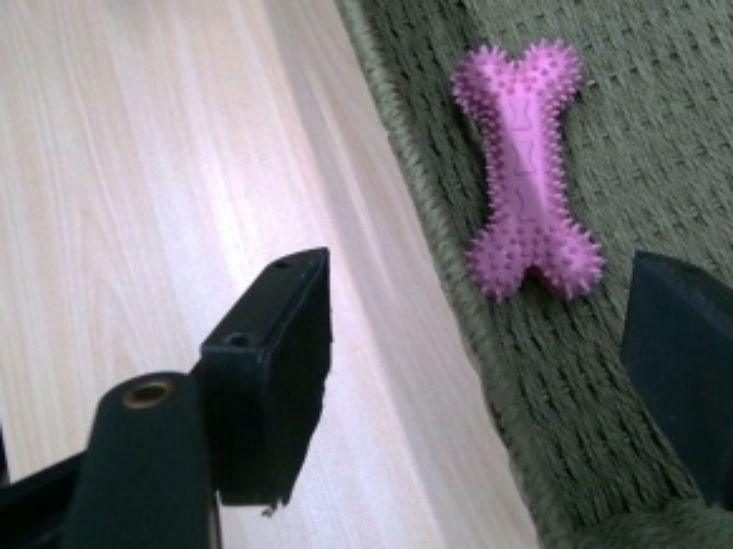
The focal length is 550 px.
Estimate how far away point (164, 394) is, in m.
0.068
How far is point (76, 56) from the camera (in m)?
0.322
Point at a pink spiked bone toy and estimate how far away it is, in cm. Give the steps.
Pixel: (512, 94)
Endpoints: (520, 63), (538, 274)
Size in the image = √((538 − 520)² + (274 − 63)²) = 212 px
True size ≈ 9.5 cm
Depth = focal length × true size ÷ size in the image = 550 × 9.5 ÷ 212 = 24.6 cm
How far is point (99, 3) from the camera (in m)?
0.329
